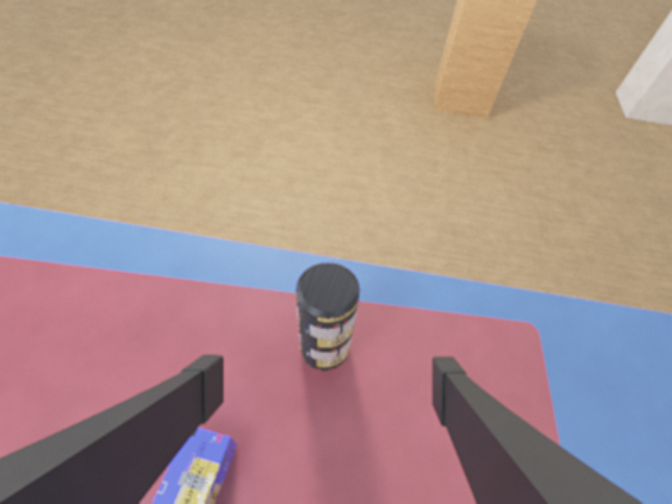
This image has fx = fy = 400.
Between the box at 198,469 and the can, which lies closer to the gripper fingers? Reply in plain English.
Given the box and the can, the closer one to the gripper is the can.
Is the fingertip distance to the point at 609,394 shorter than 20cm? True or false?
False
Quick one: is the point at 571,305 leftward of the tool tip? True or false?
False
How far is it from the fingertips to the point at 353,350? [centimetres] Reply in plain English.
The point at 353,350 is located 28.1cm from the end effector's fingertips.
